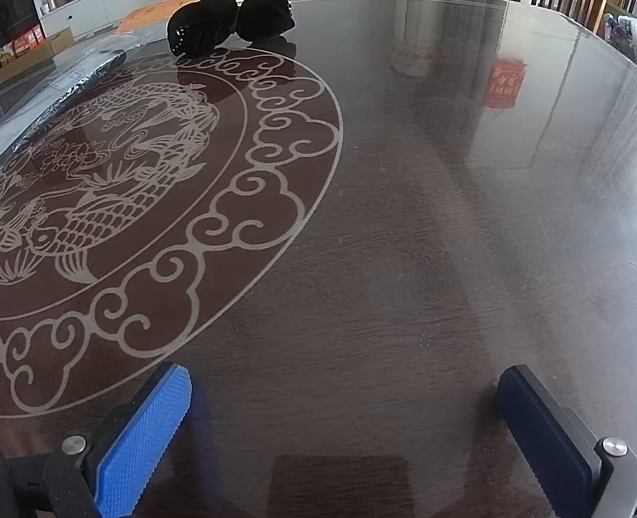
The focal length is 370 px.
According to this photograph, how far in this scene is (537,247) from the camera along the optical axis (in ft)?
0.463

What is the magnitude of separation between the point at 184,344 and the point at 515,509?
0.127m

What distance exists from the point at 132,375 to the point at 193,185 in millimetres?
97

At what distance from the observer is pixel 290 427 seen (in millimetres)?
106

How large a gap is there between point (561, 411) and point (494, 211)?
10.3 cm

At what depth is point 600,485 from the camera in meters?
0.048

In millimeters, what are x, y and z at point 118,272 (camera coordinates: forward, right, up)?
(145, -89, -6)

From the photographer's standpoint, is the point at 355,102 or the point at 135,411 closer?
the point at 135,411

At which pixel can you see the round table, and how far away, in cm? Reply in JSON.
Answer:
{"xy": [455, 222], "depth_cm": 15.1}

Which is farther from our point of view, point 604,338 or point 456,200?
point 456,200

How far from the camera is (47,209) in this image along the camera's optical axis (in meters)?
0.174

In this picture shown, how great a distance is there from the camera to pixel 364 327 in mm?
125

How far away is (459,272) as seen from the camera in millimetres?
136

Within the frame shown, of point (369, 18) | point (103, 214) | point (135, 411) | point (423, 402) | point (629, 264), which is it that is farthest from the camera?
point (369, 18)

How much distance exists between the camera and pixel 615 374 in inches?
4.06

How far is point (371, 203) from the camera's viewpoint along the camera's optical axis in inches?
6.29

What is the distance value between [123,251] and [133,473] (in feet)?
0.353

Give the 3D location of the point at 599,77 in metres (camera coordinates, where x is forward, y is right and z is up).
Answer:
(0.264, 0.294, 0.195)
